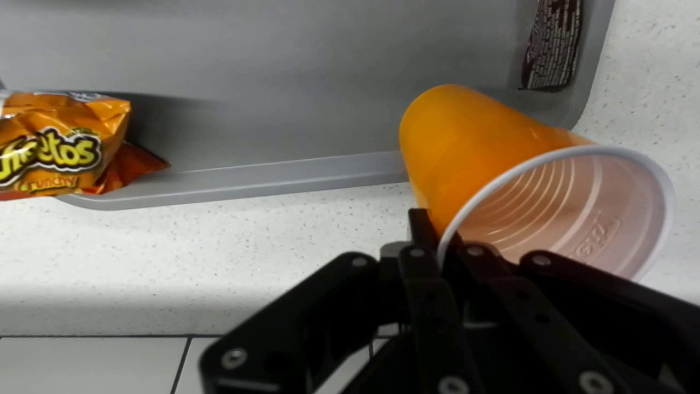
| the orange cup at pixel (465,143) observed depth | 6 inches |
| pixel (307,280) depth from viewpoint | 5 inches |
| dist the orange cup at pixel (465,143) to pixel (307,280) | 3 inches |
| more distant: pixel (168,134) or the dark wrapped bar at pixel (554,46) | Pixel (168,134) |
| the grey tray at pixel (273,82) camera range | 11 inches |
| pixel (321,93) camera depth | 11 inches |
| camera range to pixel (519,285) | 4 inches |
